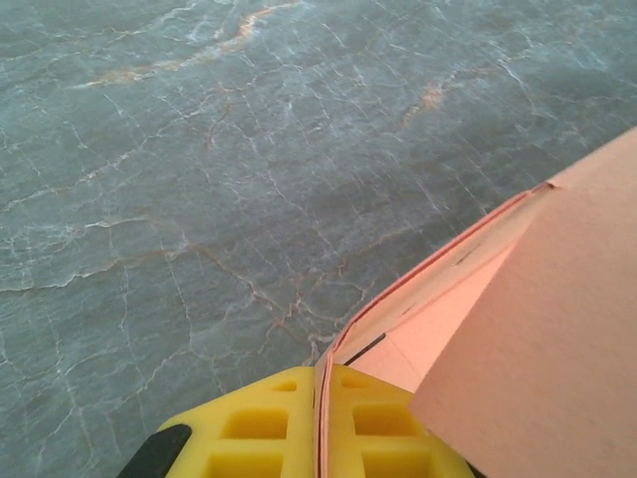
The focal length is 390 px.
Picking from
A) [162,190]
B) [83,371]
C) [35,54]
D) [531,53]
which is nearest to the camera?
[83,371]

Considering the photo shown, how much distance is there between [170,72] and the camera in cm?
20.2

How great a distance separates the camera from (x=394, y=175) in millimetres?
192

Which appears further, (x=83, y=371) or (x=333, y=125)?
(x=333, y=125)

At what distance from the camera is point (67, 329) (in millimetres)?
142

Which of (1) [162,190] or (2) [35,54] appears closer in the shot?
(1) [162,190]

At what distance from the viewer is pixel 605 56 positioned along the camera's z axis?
0.26 m

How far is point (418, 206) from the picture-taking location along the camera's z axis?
186 mm

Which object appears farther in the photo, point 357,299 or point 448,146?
point 448,146

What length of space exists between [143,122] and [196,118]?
25 millimetres

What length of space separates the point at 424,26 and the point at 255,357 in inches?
8.86

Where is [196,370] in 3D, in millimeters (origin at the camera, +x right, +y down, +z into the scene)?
(-43, 48, 142)

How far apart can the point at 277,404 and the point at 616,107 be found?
27.7 cm

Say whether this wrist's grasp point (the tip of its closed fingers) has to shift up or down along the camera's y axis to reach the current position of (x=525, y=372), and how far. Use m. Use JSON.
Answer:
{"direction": "up", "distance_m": 0.017}

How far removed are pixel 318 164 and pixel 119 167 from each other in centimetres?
9.0

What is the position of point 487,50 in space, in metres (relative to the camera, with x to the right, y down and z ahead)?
(0.109, -0.120, 0.245)

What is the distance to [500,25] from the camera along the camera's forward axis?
0.846 feet

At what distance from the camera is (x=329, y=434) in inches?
2.44

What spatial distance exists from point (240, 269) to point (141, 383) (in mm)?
55

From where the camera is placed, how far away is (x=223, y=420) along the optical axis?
6.8cm

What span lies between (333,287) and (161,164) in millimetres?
95

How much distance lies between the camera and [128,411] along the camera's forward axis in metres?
0.13

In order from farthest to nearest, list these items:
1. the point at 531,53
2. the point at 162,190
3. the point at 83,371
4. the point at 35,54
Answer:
the point at 531,53 → the point at 35,54 → the point at 162,190 → the point at 83,371

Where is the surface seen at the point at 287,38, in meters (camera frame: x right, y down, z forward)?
(-0.015, -0.116, 0.225)

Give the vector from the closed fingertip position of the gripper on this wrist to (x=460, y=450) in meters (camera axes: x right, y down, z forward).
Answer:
(0.019, -0.005, -0.039)

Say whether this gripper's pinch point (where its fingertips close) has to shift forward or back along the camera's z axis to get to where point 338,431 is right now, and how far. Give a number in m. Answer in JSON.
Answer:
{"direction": "back", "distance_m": 0.031}

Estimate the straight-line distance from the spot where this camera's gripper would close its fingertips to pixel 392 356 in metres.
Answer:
0.06
